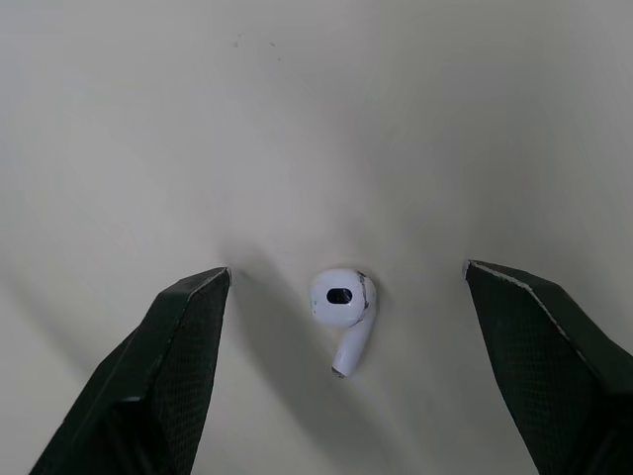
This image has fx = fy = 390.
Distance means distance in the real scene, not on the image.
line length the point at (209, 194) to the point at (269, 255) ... 23 millimeters
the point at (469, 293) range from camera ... 100 millimeters
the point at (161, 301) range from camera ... 72 millimeters
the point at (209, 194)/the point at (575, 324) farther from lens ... the point at (209, 194)
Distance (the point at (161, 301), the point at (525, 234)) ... 86 millimeters
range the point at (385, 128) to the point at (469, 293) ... 48 millimeters
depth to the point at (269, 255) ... 104 millimeters
